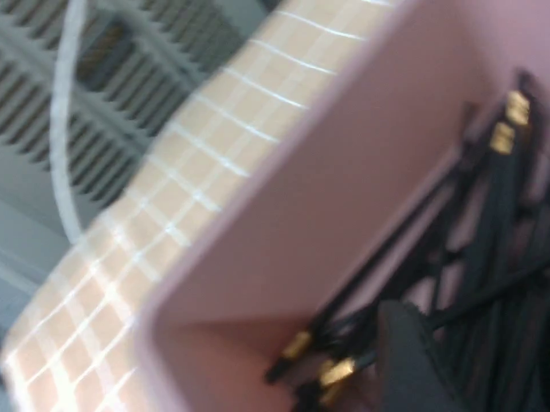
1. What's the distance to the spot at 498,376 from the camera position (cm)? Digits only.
21.7
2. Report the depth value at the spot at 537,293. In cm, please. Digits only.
22.5
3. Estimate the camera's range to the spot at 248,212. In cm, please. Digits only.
23.7
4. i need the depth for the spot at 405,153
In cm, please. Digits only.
27.2
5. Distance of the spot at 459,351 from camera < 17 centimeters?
no
